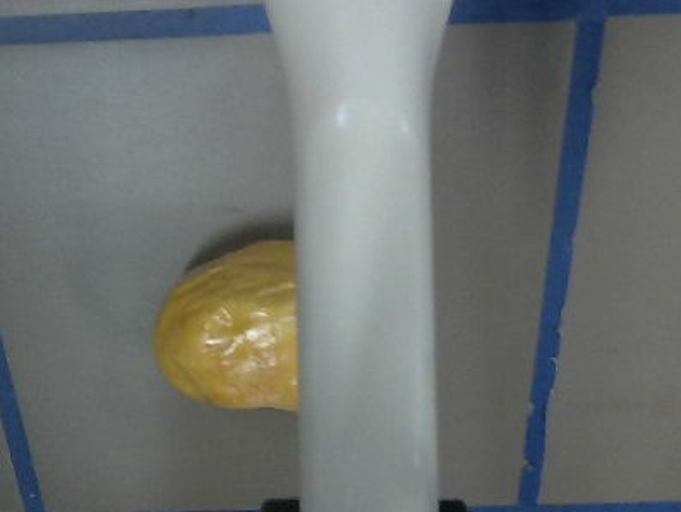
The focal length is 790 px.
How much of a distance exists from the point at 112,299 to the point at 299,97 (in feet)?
0.729

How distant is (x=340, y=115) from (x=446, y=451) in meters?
0.270

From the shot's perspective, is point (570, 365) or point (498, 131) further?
point (570, 365)

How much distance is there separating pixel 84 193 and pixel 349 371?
0.209 metres

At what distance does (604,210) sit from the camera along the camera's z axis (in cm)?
31.1

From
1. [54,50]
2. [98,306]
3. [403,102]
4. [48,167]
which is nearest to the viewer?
[403,102]

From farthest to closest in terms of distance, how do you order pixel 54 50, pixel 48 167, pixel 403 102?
pixel 48 167
pixel 54 50
pixel 403 102

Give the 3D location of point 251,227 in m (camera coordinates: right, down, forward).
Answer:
(-0.035, -0.011, 0.312)

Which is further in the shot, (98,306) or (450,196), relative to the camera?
(98,306)

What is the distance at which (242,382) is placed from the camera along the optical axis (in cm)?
28.7

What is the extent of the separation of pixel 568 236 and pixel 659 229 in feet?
0.115

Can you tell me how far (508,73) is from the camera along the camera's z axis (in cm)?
28.5

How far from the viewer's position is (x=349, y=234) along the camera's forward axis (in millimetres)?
125

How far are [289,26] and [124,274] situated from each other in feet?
0.708

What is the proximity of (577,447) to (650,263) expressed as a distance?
0.315 ft

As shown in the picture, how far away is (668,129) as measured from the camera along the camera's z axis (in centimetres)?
29.7

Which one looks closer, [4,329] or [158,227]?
[158,227]

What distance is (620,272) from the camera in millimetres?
324

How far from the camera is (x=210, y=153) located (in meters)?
0.298

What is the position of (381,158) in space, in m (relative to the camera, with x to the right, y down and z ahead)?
(0.006, -0.015, 0.124)

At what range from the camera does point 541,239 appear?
1.037ft

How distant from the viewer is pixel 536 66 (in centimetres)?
28.5

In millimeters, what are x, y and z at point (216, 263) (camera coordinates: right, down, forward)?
(-46, 3, 294)
